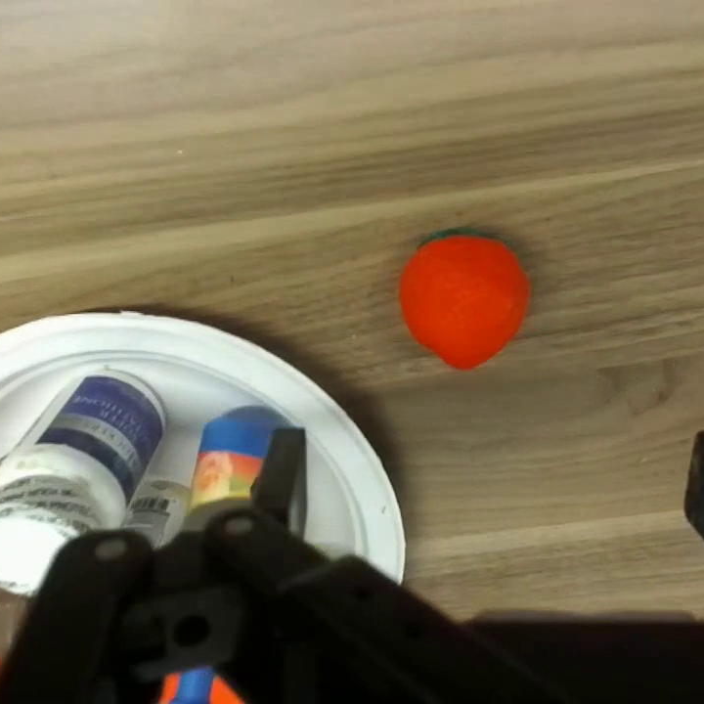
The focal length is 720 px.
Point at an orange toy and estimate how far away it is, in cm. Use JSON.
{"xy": [463, 277], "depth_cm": 23.6}
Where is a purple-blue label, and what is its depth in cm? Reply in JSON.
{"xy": [108, 423], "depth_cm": 26.4}
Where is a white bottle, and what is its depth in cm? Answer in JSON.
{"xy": [68, 477], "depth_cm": 23.7}
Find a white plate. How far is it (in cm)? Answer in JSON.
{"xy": [211, 373], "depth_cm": 27.9}
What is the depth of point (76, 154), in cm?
26.0
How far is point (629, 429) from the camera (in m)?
0.303
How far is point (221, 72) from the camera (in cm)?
24.7
